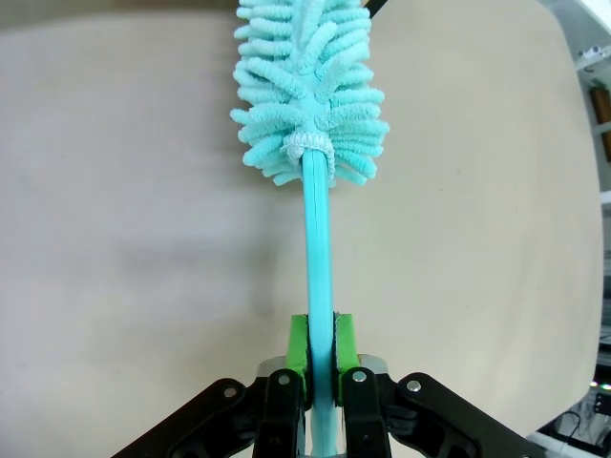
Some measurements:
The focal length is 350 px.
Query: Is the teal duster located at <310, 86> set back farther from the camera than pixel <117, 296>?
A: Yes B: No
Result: B
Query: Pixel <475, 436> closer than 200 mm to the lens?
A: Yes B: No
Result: A
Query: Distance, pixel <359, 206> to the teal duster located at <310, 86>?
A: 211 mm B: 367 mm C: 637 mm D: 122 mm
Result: D
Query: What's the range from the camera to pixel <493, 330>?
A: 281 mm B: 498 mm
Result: A
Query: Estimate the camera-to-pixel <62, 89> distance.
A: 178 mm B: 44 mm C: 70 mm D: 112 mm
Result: A
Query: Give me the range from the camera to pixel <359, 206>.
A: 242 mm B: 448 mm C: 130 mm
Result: A
